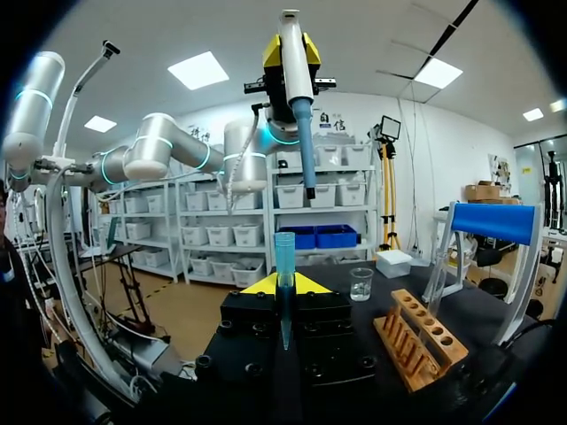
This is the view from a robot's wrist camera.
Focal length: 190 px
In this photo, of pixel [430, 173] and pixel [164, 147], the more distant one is pixel [430, 173].
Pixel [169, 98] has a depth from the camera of 2.04 m.
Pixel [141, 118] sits 2.29 m from the camera.
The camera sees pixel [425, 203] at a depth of 2.29 m.
